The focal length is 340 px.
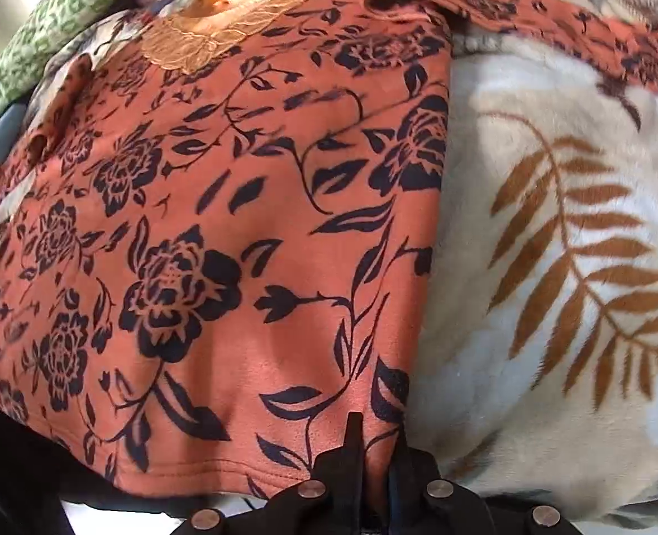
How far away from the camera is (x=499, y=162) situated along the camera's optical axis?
0.12 meters

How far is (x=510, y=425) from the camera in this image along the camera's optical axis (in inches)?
3.60

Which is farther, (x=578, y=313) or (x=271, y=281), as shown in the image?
(x=271, y=281)

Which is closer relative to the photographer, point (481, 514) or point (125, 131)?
point (481, 514)

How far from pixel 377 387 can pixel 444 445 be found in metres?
0.03

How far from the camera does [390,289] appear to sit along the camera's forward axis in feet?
0.35

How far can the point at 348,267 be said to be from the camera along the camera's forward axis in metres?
0.13

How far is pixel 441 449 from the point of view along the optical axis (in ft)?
0.31

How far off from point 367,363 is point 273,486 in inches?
2.28

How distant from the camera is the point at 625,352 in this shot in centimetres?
8.7

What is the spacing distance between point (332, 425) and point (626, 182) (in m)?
0.16

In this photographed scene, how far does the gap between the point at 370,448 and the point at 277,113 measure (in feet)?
0.53

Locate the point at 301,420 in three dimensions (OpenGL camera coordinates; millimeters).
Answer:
(-10, -51, -108)

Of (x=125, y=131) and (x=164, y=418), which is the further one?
(x=125, y=131)

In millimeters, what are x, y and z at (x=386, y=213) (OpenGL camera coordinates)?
(21, 20, -126)

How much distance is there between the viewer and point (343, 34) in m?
0.18

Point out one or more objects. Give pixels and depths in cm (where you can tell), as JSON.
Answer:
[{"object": "green patterned pillow", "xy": [67, 21]}, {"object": "blanket", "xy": [616, 250], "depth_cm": 9.8}]

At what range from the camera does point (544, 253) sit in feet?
0.35
